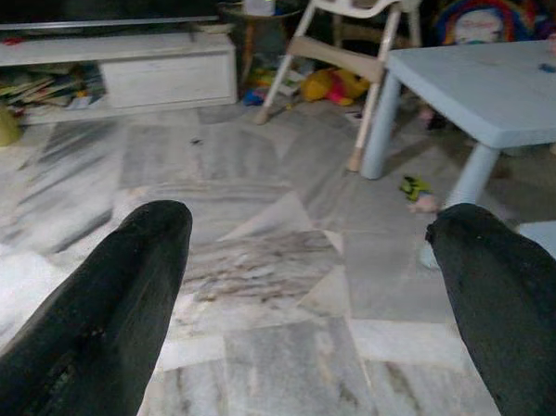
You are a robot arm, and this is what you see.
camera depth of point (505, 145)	31.9 inches.
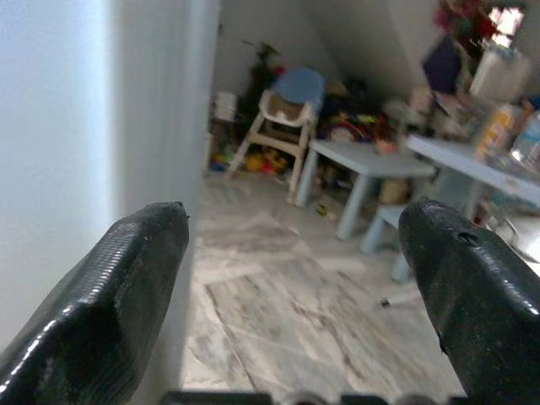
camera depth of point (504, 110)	45.4 inches.
